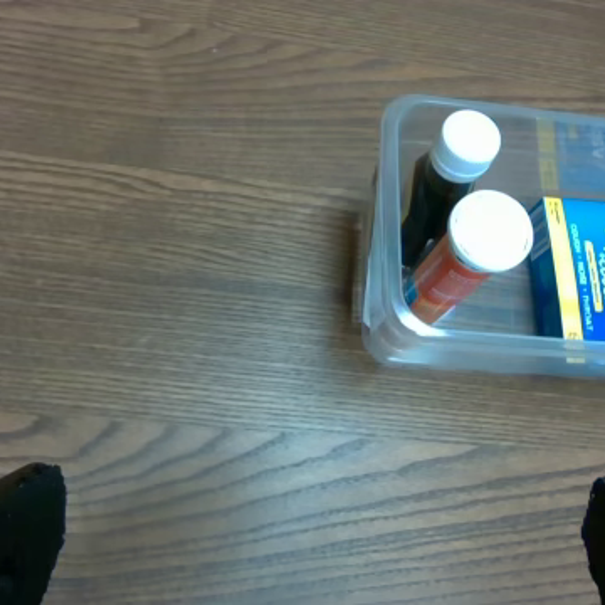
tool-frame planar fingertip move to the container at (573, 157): 15 centimetres right; 1 centimetre up.
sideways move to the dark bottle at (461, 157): 6 centimetres right.
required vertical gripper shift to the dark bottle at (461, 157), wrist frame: 2 centimetres up.
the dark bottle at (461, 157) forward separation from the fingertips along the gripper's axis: 19 centimetres.
